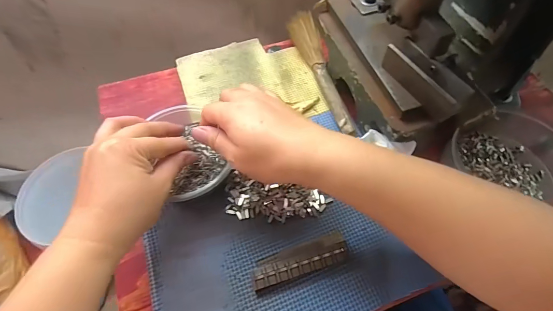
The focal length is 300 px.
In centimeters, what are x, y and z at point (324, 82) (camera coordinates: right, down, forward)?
(6.6, -9.8, 40.0)

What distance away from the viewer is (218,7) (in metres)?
0.599

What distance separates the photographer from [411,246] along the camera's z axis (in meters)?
0.235

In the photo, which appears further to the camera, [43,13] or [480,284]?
[43,13]

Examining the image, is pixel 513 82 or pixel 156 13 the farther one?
pixel 156 13

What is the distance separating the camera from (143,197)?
0.245 metres

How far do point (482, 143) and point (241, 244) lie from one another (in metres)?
0.317

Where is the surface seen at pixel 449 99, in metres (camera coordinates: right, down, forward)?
(0.155, -0.050, 0.258)

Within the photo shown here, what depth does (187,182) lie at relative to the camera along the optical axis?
31.5 centimetres

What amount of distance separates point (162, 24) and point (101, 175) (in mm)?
483

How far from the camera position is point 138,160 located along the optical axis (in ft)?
0.819

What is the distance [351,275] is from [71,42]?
645 mm

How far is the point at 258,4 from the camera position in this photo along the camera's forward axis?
58.4 cm

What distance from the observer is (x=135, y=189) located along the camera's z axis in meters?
0.241

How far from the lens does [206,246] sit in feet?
1.009

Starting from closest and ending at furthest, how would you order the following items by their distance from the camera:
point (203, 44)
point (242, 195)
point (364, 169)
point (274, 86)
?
point (364, 169) → point (242, 195) → point (274, 86) → point (203, 44)

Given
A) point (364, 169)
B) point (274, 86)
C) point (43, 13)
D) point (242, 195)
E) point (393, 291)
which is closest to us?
point (364, 169)

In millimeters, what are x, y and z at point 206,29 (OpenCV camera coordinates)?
(-142, -259, 636)

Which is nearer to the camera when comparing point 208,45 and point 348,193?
point 348,193

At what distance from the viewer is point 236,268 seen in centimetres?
29.4

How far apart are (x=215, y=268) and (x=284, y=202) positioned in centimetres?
9.6

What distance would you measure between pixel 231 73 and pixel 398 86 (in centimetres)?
23.5

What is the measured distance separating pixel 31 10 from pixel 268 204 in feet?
1.761
